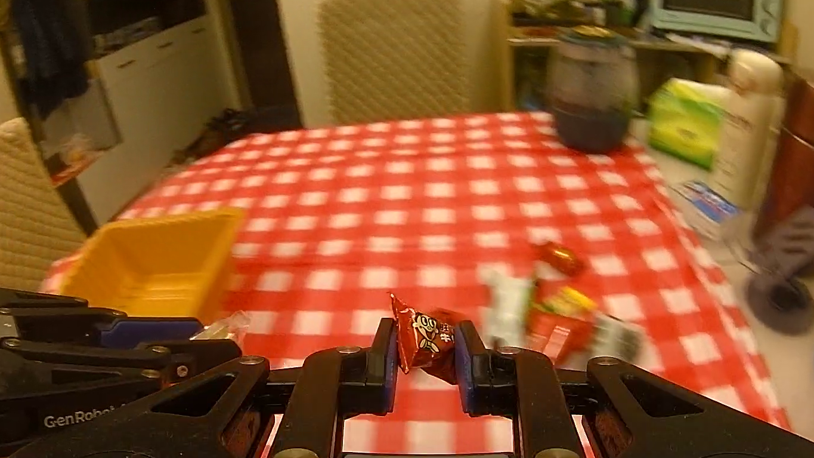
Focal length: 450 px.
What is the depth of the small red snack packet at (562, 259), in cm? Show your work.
Physical size ≈ 4.9 cm
Edge pixels: (537, 244), (581, 271)
Apparent size = √((581 − 537)² + (271 − 244)²) = 52 px
Depth = focal length × physical size / apparent size = 450 × 4.9 / 52 = 42.4 cm
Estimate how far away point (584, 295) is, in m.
0.378
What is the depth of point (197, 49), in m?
2.642
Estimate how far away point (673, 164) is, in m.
0.557
